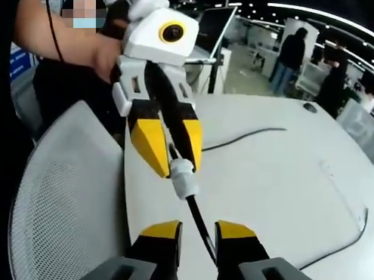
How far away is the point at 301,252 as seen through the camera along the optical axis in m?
0.199

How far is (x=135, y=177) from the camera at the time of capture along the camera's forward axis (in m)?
0.318

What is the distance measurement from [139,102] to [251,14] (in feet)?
18.432

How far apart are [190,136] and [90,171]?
22.8 cm

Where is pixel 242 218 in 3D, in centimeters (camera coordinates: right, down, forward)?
(10.7, 15.1, 26.8)

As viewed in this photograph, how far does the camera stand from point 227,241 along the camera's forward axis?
7.4cm

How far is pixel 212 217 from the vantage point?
0.267m

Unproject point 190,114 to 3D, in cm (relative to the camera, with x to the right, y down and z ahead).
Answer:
(0.3, -2.4, 14.9)

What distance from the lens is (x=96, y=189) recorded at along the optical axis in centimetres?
25.4

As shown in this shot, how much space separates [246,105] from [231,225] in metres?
0.602

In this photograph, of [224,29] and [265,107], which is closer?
[224,29]

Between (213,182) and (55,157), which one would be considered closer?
(55,157)

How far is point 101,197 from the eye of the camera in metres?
0.254

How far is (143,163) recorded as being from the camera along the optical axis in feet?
1.143

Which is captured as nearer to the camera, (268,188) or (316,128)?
(268,188)

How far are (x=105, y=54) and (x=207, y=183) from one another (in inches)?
11.80

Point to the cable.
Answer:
(200,225)

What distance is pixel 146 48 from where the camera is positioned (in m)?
0.137
